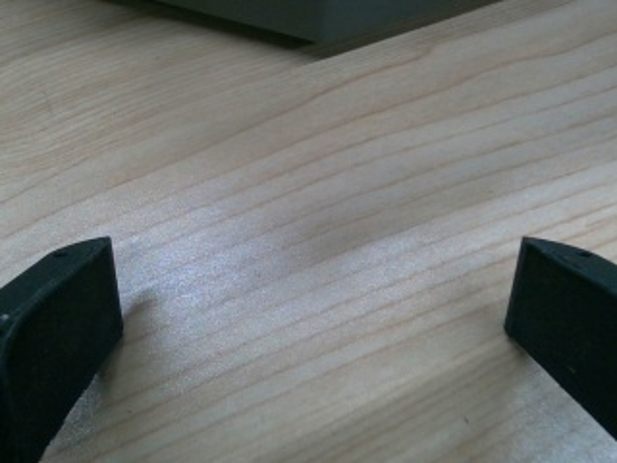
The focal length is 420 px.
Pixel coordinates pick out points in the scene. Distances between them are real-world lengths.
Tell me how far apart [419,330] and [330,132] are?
3.00 inches

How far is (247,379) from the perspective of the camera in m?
0.112

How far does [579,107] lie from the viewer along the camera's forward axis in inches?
6.60

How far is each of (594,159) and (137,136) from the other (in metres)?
0.164

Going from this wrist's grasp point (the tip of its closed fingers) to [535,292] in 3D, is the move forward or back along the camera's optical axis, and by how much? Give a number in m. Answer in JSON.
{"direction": "back", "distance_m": 0.023}

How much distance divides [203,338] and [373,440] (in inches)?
2.06

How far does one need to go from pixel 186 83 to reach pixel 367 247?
0.316 ft

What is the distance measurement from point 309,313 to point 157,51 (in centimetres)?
12.7

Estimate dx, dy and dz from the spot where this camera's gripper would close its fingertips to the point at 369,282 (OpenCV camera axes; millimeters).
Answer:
(18, 8, 14)

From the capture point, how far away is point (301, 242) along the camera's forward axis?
13.3cm

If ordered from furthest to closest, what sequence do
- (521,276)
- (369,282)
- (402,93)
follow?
(402,93) → (369,282) → (521,276)

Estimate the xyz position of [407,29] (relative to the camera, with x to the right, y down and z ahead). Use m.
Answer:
(0.042, -0.087, 0.184)

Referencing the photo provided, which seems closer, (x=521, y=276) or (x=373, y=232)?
(x=521, y=276)

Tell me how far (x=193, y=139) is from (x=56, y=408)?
0.102 m

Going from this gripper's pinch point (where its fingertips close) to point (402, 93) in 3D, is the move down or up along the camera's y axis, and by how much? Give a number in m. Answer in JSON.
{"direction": "up", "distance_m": 0.061}

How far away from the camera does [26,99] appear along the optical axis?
154 millimetres

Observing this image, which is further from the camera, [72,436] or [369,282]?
[369,282]

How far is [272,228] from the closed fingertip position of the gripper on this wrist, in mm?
25

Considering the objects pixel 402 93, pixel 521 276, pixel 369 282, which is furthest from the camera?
pixel 402 93

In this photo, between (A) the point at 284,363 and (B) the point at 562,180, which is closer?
(A) the point at 284,363

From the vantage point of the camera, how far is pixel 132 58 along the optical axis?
16.7cm

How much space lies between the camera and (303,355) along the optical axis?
0.117 m

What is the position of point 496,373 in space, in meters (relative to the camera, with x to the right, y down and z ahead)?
(0.051, 0.039, 0.119)

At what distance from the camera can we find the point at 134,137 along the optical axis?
0.148 metres

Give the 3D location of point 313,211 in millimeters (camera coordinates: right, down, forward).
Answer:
(1, -7, 139)

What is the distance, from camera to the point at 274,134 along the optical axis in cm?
15.3

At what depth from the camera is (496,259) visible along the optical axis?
0.443 feet
